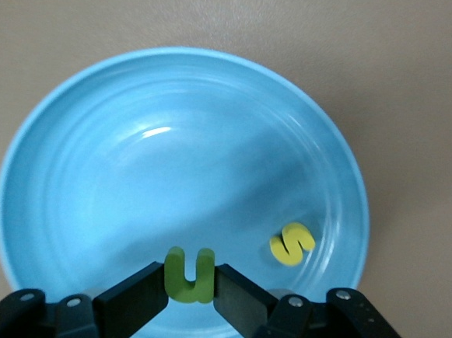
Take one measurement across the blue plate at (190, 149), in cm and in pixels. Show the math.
Physical size ≈ 18.5 cm
Edges: (0, 174), (359, 173)
Size in pixels = sqrt((359 - 0)^2 + (174 - 173)^2) = 359 px
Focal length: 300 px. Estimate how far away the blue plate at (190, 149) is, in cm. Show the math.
Depth = focal length * physical size / size in pixels = 300 * 18.5 / 359 = 15.5 cm
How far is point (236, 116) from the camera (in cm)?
16.5
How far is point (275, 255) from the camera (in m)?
0.178
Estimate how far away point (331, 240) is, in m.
0.169
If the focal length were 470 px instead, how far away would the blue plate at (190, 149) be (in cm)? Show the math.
Depth = focal length * physical size / size in pixels = 470 * 18.5 / 359 = 24.2 cm
